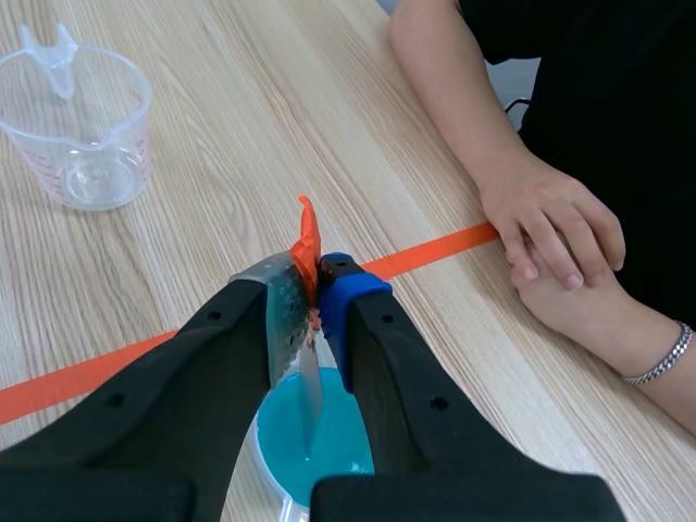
Operator: Guess how far point (628,32) is from the lens. [centimeters]
Robot: 40 cm
Operator: Which is at less depth: point (497,322) or point (286,99)?
Robot: point (497,322)
Operator: How far from the camera would you say point (551,461) is in centimeters?
Robot: 31 cm
Operator: Point (458,203) is how far from the camera in centimeters?
Robot: 42 cm
Operator: Point (497,322) to point (286,99), how far in centimeters?
Robot: 30 cm
Operator: Find the distance between point (666,449) and the camera. [centimeters]
Robot: 33 cm
Operator: how far is point (587,430) from point (551,461) in real life
[centimeters]
Robot: 4 cm
Operator: Report the point-to-point distance between point (628,32) and point (666,449). [centimeters]
Robot: 37 cm
